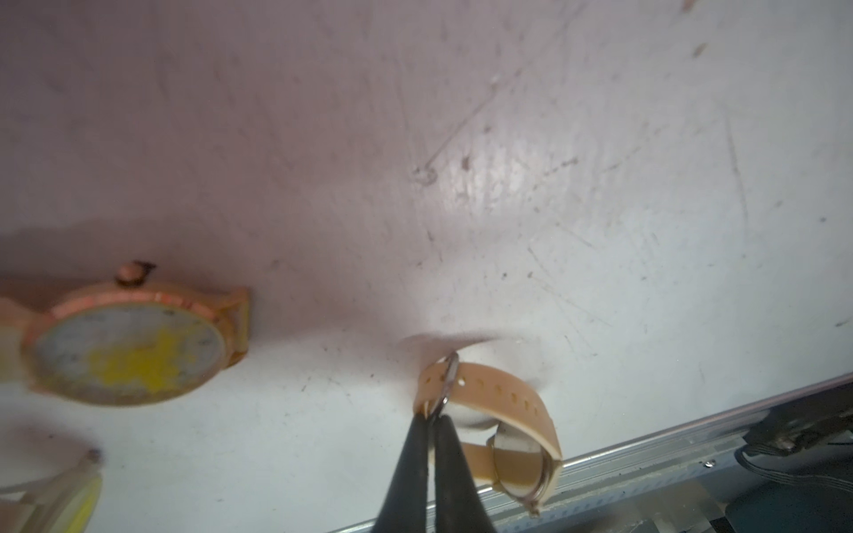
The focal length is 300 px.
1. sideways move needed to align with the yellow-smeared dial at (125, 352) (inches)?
Left 2.4 inches.
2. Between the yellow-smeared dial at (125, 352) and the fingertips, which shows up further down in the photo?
The fingertips.
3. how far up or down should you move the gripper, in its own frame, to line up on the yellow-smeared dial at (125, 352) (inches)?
Up 1.9 inches.
